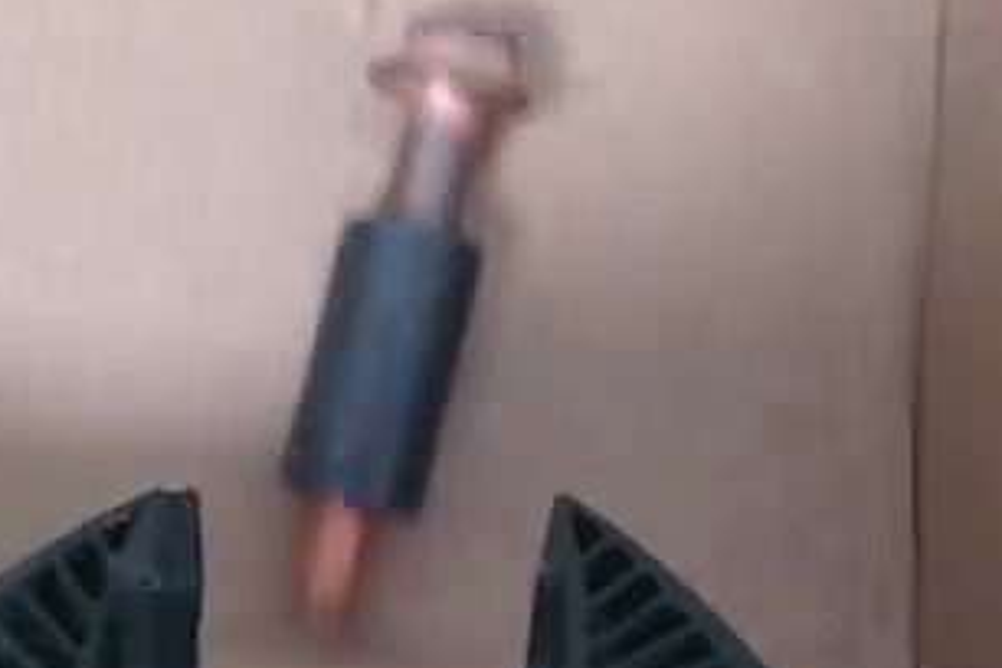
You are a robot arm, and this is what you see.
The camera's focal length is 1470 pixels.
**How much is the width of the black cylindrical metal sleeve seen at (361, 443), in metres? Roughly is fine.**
0.02 m

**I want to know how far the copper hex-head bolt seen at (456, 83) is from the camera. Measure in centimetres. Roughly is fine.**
19 cm

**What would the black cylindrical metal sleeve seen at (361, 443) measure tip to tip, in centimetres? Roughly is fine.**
3 cm

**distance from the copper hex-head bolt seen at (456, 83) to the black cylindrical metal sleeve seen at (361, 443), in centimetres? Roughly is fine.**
5 cm

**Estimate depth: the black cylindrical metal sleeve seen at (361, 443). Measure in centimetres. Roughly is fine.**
17 cm

